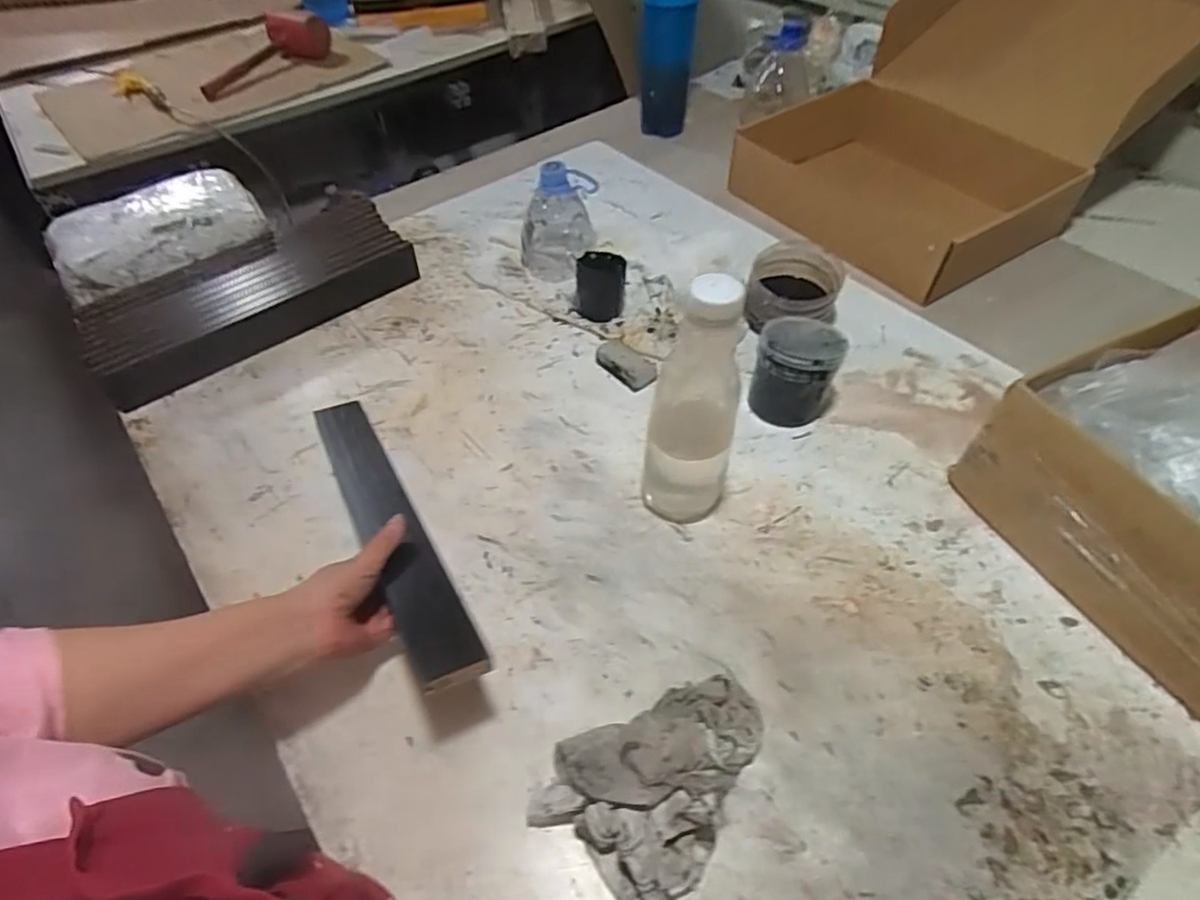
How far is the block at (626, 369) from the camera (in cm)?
72.3
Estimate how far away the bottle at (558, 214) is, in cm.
81.8
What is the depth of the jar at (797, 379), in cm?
66.1
